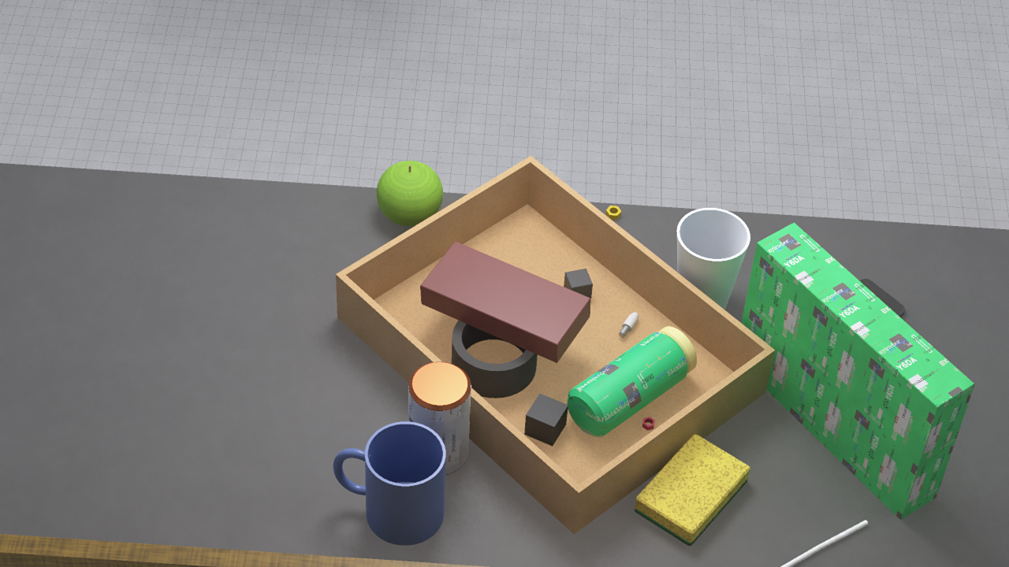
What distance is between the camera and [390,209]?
2.37m

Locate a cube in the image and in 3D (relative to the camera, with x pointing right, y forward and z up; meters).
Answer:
(545,420), at (0.045, 2.170, -0.149)

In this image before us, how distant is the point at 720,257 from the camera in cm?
232.9

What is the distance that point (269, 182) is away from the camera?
2450 mm

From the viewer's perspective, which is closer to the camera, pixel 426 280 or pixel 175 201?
pixel 426 280

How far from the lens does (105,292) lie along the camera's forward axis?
7.607 ft

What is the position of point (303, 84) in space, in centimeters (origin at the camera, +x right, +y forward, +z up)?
(-36.2, 358.7, 35.9)

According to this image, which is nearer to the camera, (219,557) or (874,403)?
(219,557)

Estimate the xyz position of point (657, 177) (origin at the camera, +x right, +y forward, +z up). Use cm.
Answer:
(26.6, 346.3, 18.5)

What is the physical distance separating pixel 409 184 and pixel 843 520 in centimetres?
64.4

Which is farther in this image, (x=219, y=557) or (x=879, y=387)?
(x=879, y=387)

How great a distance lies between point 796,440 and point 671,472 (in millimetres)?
163

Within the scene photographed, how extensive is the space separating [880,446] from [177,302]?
818mm

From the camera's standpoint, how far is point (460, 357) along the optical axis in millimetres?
2209

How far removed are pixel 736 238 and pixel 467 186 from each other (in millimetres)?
1190

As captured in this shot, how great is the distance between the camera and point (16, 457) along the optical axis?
2.15 meters

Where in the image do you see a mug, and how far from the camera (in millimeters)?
(400, 464), 2124 millimeters

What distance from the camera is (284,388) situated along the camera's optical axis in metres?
2.23

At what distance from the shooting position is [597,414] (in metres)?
2.16
